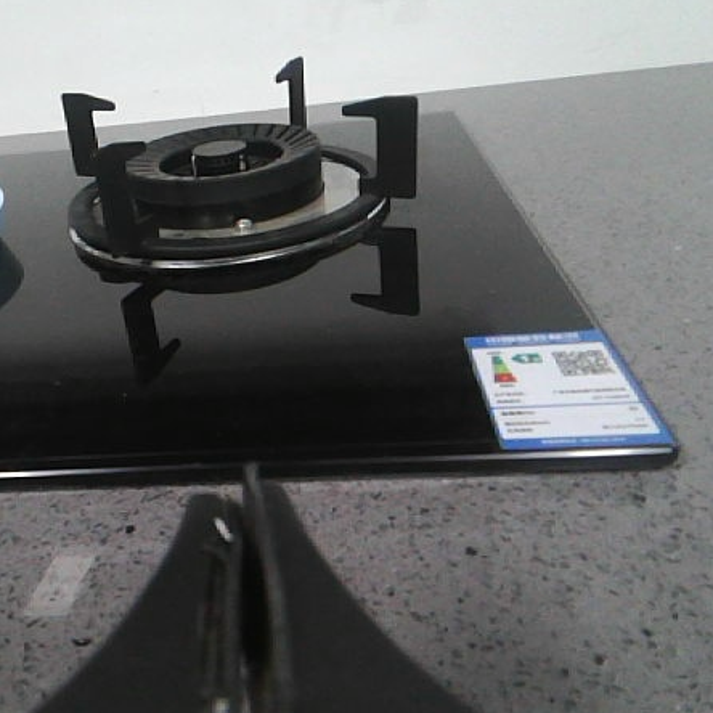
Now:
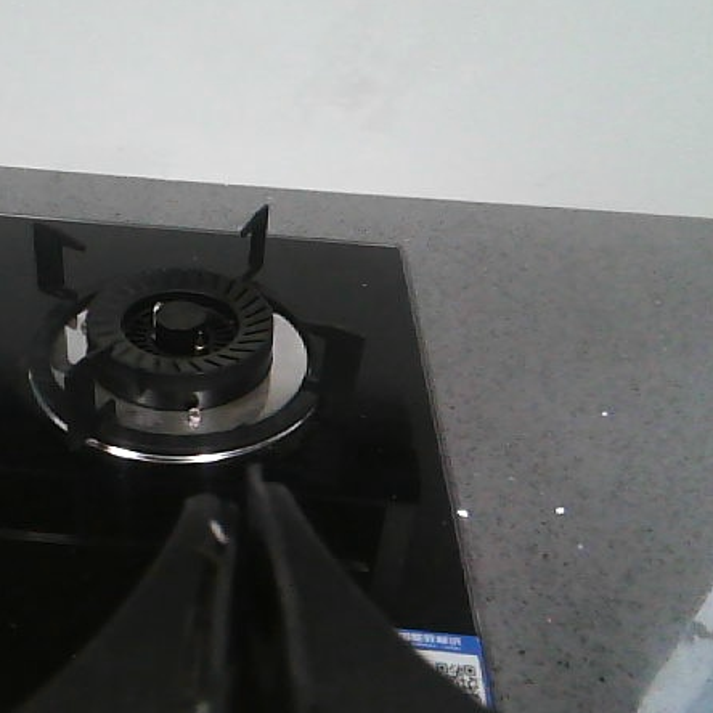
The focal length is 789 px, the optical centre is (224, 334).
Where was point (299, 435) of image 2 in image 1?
[363, 231]
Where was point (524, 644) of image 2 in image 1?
[659, 342]
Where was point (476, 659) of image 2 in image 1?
[601, 345]
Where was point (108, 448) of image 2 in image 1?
[155, 263]
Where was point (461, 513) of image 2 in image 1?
[561, 264]
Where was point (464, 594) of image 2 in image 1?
[576, 306]
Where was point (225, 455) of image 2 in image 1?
[283, 251]
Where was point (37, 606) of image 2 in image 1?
[85, 370]
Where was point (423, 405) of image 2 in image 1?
[498, 197]
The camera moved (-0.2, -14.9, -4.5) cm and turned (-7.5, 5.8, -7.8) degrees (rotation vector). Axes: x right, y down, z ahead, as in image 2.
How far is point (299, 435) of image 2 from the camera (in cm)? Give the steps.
Match in image 1: (363, 231)
Lens distortion: small
With the camera's turn undone = (363, 231) rotated by (7.5, -5.8, 7.8) degrees = (304, 141)
Parallax in y = 141 − 435 = -294 px
Pixels from centre = 141 − 334 = -193 px
Depth = (focal length × move down − pixels from centre × move ahead) ÷ parallax = (789 × (-14.9) − (-193) × (-4.5)) ÷ (-294) = (-11756.1 − 868.5) ÷ (-294) = -12624.6 ÷ (-294) = 42.9 cm
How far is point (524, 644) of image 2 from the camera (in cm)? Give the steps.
Match in image 1: (659, 342)
Lens distortion: small
With the camera's turn undone = (659, 342) rotated by (7.5, -5.8, 7.8) degrees = (563, 292)
Parallax in y = 292 − 644 = -352 px
Pixels from centre = 292 − 334 = -42 px
Depth = (focal length × move down − pixels from centre × move ahead) ÷ parallax = (789 × (-14.9) − (-42) × (-4.5)) ÷ (-352) = (-11756.1 − 189) ÷ (-352) = -11945.1 ÷ (-352) = 33.9 cm
